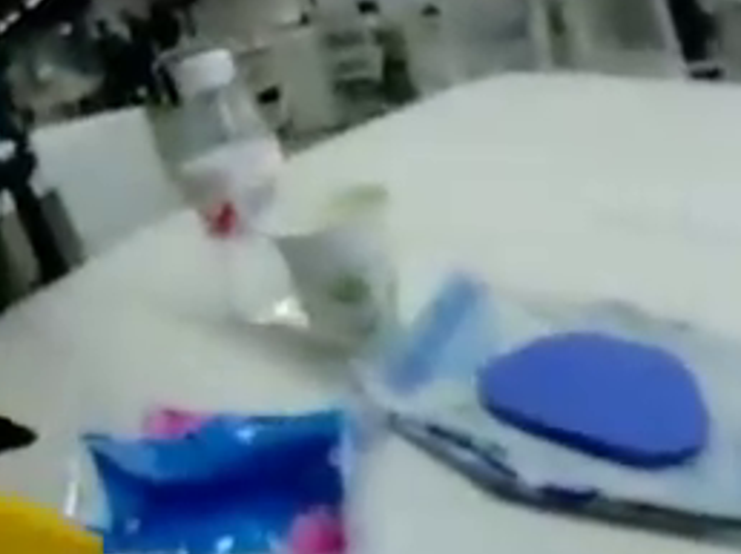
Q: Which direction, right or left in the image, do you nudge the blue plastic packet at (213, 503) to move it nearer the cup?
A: right
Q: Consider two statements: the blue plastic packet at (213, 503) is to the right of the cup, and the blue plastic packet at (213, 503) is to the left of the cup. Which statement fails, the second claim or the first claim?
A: the first claim
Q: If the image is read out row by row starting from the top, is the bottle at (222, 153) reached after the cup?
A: no
